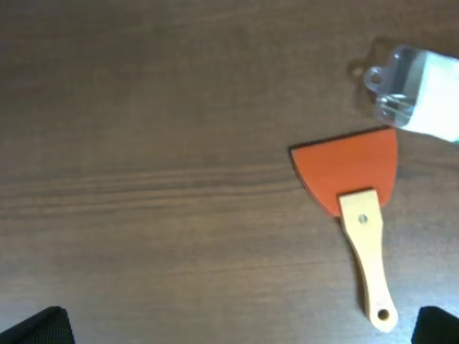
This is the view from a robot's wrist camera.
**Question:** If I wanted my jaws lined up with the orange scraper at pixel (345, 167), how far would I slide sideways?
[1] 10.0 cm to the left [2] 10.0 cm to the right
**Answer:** [2] 10.0 cm to the right

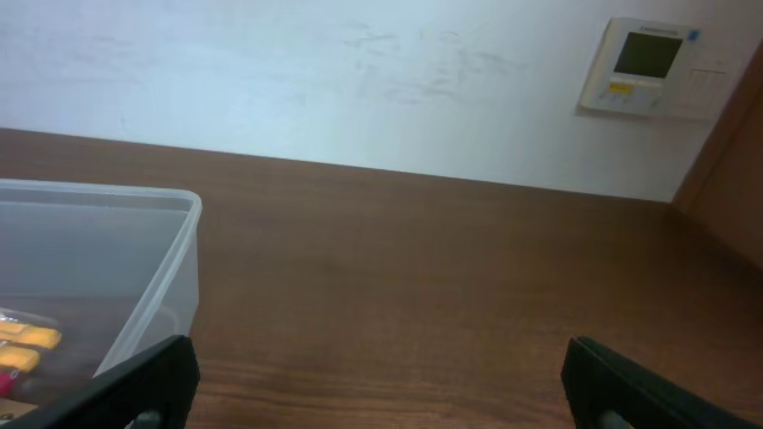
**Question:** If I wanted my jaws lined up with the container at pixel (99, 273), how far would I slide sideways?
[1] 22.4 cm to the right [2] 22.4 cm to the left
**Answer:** [2] 22.4 cm to the left

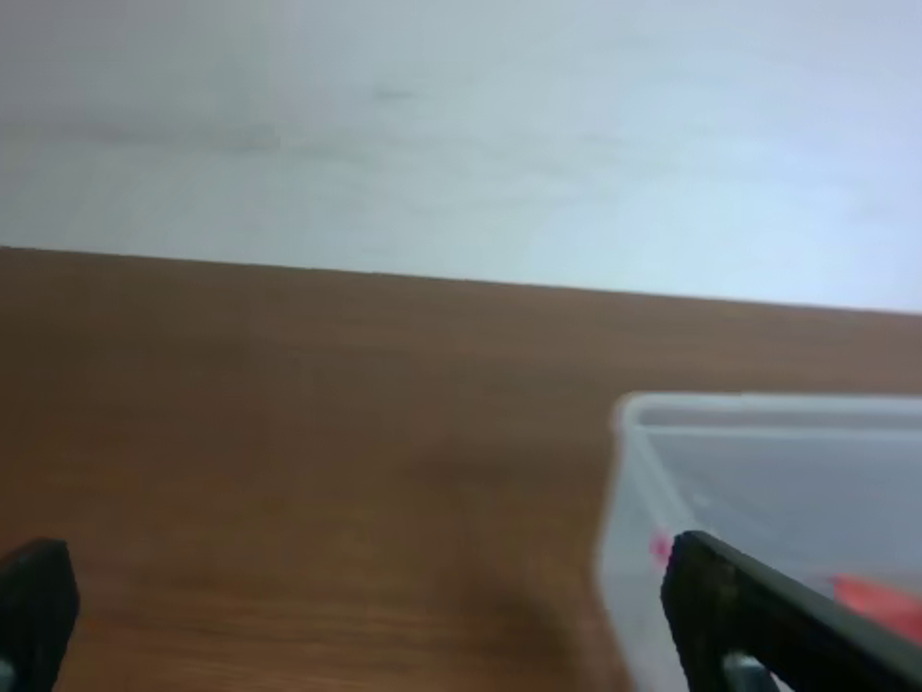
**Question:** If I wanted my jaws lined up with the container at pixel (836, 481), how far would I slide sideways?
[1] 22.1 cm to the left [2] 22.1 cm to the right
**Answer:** [2] 22.1 cm to the right

